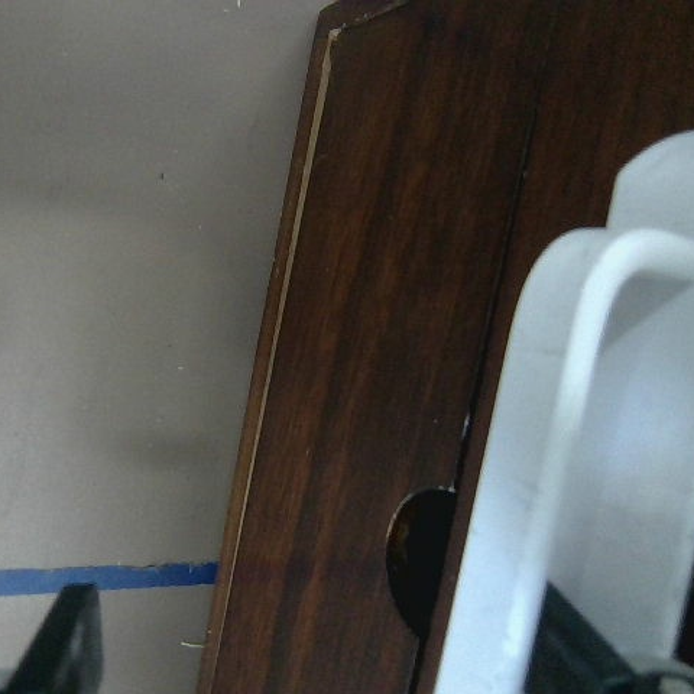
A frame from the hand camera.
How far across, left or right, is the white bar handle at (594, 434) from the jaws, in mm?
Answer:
I'd say 54mm to the right.
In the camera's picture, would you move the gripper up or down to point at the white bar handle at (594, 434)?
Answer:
Up.
